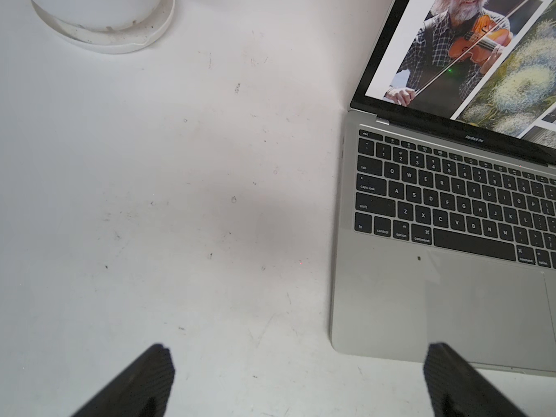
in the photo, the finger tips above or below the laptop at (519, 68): below
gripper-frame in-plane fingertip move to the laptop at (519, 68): 20 centimetres to the right, then 7 centimetres up
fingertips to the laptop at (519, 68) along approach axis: 21 centimetres
